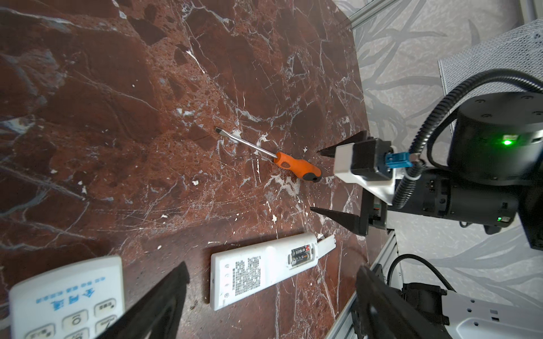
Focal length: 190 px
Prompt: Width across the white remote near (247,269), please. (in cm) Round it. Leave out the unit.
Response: 5

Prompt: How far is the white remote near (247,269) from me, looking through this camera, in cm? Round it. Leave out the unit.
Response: 22

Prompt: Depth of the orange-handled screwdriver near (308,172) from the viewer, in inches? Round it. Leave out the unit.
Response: 12

